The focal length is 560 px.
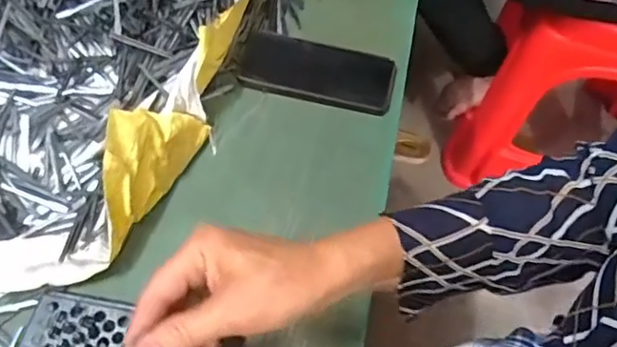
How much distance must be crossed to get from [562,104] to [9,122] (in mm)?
1167

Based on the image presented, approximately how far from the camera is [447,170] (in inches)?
48.54

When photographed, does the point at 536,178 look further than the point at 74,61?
No

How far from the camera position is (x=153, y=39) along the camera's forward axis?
0.610 meters

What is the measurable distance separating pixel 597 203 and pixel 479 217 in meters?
0.076

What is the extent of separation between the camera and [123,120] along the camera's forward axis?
18.24 inches

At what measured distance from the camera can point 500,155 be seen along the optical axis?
1.137 metres

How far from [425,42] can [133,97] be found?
2.759 ft

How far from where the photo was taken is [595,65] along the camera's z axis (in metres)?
0.945

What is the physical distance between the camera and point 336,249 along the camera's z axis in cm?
33.1

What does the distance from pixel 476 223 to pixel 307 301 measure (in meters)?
0.122

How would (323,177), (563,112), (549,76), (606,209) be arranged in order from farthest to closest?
(563,112)
(549,76)
(323,177)
(606,209)

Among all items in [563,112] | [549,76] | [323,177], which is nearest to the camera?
[323,177]

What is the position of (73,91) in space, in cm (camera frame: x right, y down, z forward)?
(-24.0, -8.3, 57.0)

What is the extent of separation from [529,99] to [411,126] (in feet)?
1.122

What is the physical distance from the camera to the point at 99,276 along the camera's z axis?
473mm

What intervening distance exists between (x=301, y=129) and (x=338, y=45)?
4.68 inches

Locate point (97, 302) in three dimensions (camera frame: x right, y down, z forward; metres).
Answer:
(-0.153, 0.093, 0.403)

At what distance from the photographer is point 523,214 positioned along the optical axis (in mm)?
363

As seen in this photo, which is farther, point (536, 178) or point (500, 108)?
point (500, 108)

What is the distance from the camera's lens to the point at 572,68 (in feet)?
3.159

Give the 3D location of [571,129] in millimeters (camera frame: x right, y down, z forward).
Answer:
(633, -106, 1339)

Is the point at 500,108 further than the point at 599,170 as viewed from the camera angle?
Yes
